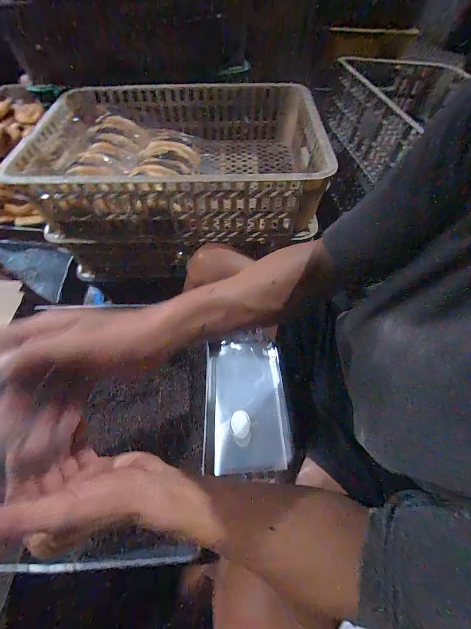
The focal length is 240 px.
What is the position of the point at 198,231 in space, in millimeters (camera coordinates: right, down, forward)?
(-80, -178, 523)

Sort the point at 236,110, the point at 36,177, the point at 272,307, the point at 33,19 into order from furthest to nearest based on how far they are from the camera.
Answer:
the point at 236,110 → the point at 33,19 → the point at 36,177 → the point at 272,307

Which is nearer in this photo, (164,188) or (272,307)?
(272,307)

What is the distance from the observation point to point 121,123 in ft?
2.028

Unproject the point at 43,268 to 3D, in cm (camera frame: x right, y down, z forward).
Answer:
(-86.8, -20.6, 108.7)

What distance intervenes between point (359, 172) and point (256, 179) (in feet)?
1.446

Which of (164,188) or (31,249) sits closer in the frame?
(164,188)

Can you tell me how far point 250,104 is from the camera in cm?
67.9

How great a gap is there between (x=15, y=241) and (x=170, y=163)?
0.942 m

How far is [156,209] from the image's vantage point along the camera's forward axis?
468 mm

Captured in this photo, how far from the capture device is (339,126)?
756 mm

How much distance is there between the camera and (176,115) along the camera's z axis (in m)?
0.675

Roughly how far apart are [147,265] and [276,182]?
351 mm

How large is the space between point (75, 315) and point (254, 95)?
0.771 m

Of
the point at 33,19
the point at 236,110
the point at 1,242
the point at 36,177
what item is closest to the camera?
the point at 36,177

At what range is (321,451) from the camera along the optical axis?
35.3cm

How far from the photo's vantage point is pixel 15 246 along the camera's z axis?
1.037 meters

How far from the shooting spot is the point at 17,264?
1031 millimetres

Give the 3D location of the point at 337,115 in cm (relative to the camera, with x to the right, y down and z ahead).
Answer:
(31.4, -60.7, 74.6)

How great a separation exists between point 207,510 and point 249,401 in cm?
27.4

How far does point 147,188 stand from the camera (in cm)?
42.3

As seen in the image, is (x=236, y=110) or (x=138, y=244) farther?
(x=236, y=110)

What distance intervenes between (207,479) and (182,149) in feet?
2.177
